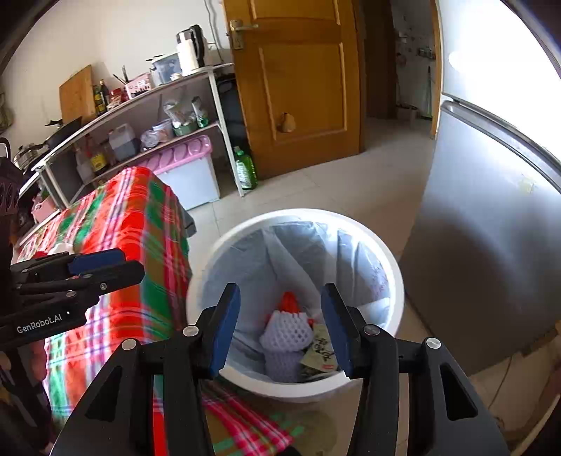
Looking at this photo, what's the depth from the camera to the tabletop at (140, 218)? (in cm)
approximately 30.5 cm

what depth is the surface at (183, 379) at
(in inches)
approximately 2.0 in

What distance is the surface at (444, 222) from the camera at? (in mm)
approximately 403 mm

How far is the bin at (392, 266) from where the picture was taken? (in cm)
approximately 21.8 cm

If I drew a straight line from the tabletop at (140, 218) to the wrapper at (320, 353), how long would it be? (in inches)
approximately 14.0 in

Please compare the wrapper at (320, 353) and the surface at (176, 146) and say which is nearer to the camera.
the wrapper at (320, 353)

